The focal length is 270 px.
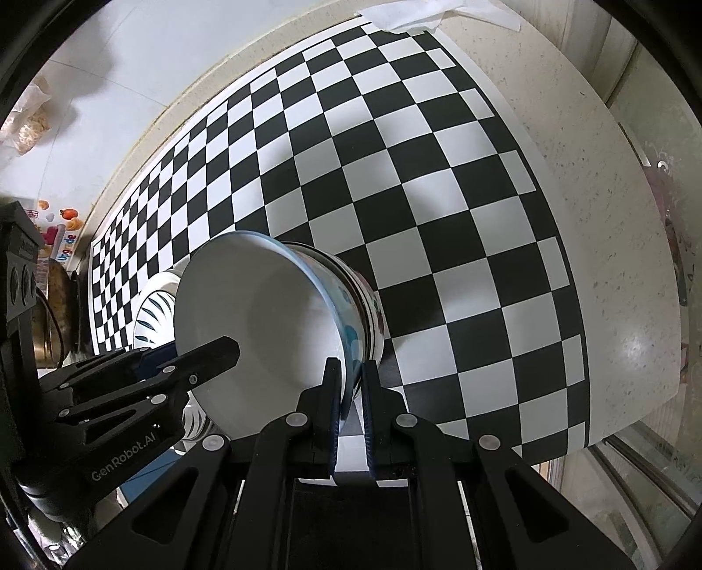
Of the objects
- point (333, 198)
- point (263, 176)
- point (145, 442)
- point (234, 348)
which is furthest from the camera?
point (263, 176)

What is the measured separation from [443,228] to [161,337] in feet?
1.106

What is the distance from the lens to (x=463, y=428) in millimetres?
173

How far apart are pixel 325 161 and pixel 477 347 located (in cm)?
19.8

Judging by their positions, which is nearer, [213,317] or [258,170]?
[213,317]

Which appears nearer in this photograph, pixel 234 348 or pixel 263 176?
pixel 234 348

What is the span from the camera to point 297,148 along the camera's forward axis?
23.2cm

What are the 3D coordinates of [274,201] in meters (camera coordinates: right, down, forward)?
(-0.071, -0.089, 0.238)

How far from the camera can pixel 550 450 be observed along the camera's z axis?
0.144 meters

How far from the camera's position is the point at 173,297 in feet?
0.803

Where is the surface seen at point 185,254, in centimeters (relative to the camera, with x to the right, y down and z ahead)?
(-20.4, -5.2, 28.9)

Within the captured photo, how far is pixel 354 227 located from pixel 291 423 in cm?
16.5

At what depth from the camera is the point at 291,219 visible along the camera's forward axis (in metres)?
0.231

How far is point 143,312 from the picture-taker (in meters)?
0.269

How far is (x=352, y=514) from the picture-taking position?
0.668 feet

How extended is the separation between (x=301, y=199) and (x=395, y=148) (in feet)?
0.305

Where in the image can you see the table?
(614,210)

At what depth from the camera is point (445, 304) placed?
18.3cm

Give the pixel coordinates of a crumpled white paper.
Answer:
(407,17)
